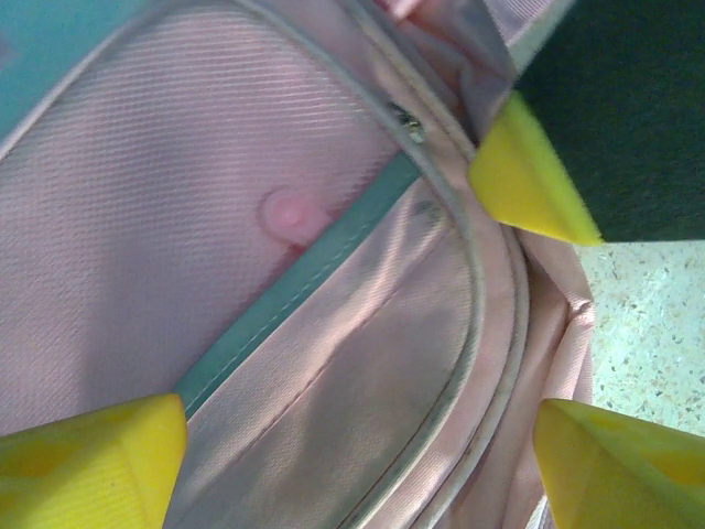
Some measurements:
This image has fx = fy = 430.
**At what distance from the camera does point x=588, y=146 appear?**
7.7 centimetres.

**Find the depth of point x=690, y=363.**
19.0 centimetres.

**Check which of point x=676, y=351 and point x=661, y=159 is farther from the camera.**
Point x=676, y=351.

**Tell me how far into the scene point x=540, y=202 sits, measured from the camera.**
9.1 centimetres.

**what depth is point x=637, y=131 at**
7.1 centimetres.

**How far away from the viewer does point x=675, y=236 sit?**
7.5 centimetres.

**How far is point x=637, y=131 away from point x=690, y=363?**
17.2 centimetres.

